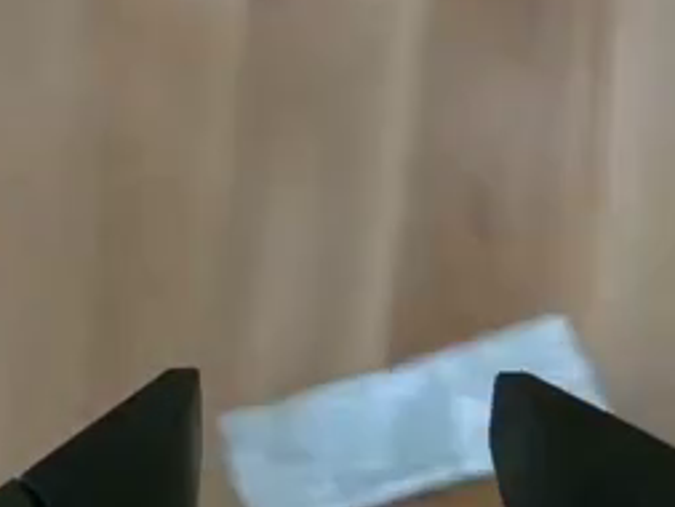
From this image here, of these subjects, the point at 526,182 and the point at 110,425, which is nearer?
the point at 110,425

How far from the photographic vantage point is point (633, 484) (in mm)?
76

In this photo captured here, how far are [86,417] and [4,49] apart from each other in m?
0.098

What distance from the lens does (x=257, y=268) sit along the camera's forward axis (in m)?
0.204

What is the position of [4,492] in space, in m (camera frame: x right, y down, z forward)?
(-0.029, 0.020, 0.071)

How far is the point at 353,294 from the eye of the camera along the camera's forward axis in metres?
0.201

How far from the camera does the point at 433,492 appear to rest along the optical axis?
19.2 cm

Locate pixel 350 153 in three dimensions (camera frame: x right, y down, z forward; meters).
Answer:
(0.003, -0.024, 0.207)

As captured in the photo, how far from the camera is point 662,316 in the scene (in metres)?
0.195

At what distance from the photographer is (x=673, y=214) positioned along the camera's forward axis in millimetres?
199

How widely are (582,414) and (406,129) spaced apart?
125mm

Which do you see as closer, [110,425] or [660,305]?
[110,425]

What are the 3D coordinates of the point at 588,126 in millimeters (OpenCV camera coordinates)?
(57, -29, 204)

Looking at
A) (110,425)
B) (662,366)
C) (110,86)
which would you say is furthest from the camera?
(110,86)

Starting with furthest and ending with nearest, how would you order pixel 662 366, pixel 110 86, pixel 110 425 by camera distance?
pixel 110 86 > pixel 662 366 > pixel 110 425

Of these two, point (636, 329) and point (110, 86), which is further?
point (110, 86)

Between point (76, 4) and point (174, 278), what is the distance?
0.078 metres

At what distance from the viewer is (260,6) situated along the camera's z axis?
21.6 cm

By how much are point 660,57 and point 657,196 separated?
0.033 metres

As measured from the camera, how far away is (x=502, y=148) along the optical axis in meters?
0.205

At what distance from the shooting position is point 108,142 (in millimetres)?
213

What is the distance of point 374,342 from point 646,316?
0.197 ft

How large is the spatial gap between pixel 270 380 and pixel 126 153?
0.219ft
